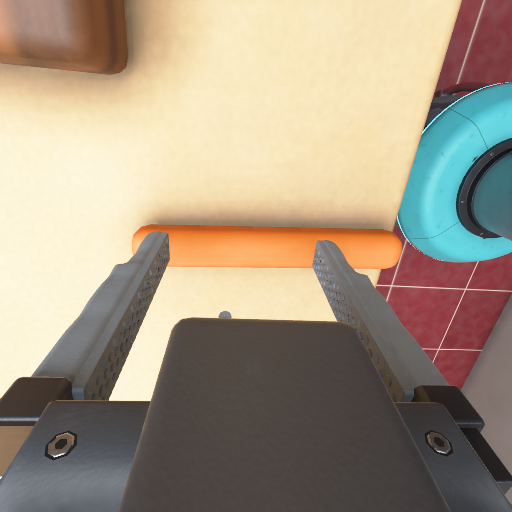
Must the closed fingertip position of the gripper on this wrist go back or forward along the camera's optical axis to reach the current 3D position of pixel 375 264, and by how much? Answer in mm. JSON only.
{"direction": "forward", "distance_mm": 33}

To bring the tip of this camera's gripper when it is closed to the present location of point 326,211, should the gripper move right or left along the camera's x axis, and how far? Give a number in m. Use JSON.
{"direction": "right", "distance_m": 0.056}

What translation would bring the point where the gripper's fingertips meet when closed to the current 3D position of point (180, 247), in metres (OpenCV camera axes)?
(-0.040, -0.002, 0.018)

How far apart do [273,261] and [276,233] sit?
0.02 metres

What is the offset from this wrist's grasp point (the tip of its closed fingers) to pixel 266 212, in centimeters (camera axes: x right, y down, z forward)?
(1.4, -2.6, 3.9)

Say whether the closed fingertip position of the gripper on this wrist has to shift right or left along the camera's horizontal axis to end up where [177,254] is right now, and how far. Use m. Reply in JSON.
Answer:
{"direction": "left", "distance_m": 0.042}

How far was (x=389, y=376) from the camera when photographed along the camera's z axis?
0.284 feet

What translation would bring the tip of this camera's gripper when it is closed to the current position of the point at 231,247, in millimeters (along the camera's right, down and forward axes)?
(-8, -2, 21)

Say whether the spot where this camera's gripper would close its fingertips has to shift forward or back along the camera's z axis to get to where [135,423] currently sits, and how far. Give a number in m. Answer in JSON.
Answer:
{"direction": "back", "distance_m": 0.113}

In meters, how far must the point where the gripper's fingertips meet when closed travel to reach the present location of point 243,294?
0.07

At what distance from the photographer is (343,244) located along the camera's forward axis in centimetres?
19.4

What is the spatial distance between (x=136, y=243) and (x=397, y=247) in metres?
0.17

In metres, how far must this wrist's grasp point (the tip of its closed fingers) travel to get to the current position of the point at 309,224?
0.07

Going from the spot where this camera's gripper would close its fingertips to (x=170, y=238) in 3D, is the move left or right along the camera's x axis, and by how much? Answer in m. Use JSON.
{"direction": "left", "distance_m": 0.046}

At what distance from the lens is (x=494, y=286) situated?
1165 millimetres

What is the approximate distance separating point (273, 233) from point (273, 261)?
1.8 centimetres

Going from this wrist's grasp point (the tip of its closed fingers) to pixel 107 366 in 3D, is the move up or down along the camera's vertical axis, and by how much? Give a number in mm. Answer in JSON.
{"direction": "down", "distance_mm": 35}

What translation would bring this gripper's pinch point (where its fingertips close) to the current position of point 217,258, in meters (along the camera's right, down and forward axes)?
(-0.017, 0.005, 0.023)

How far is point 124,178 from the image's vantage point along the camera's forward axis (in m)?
0.19

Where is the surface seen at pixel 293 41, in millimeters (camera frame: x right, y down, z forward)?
(21, -118, 166)
